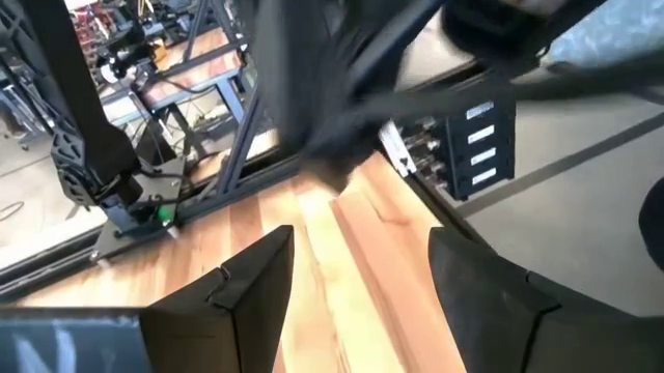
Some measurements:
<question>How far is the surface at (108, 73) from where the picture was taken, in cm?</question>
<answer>127.6</answer>
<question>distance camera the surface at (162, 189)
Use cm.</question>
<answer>50.9</answer>
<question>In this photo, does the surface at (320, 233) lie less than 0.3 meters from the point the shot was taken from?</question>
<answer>nope</answer>
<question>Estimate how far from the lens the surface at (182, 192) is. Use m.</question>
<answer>0.511</answer>
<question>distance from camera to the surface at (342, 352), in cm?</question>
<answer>26.6</answer>
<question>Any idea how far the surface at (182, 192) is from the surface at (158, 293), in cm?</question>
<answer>17.1</answer>
